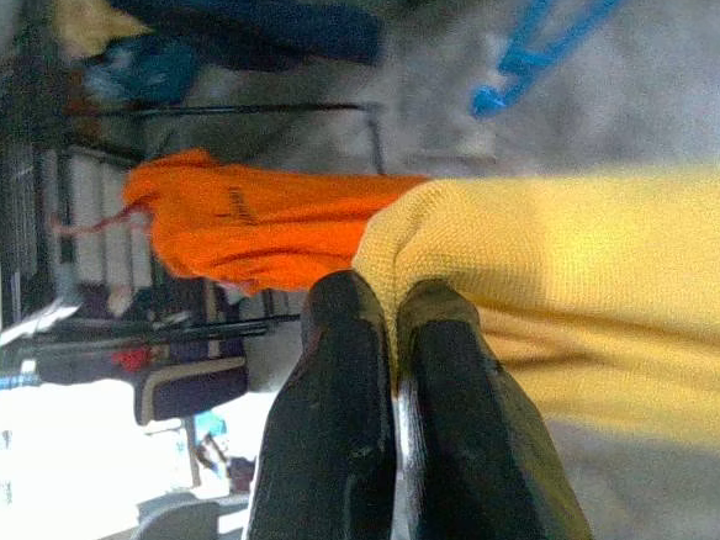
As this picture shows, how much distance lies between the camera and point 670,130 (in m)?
0.795

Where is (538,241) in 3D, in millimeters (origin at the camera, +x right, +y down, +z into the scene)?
(35, -6, 98)

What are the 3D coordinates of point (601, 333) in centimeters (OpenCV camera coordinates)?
(4.9, 1.3, 10.1)

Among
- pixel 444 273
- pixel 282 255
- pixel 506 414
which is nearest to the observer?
pixel 506 414

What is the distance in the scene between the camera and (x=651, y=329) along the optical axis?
0.098 metres

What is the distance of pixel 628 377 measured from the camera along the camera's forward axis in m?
0.101

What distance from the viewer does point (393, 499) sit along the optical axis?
6.4cm

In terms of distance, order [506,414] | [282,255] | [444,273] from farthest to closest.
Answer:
[282,255] > [444,273] > [506,414]

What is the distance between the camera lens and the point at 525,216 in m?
0.100

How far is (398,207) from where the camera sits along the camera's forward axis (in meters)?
0.096

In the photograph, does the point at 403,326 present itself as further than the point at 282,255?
No

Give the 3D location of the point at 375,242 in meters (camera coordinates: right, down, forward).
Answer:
(0.003, -0.005, 0.092)

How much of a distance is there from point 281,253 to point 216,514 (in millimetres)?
581

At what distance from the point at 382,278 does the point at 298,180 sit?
0.782 metres

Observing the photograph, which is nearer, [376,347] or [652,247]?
[376,347]

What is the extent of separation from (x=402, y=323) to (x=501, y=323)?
31 millimetres

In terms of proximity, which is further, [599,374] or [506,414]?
[599,374]

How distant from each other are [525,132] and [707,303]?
942 mm

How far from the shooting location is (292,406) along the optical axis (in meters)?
0.064

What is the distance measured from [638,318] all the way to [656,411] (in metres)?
0.020

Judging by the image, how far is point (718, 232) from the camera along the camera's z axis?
98 mm

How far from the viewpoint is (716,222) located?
99 millimetres

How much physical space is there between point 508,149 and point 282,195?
48.1 centimetres
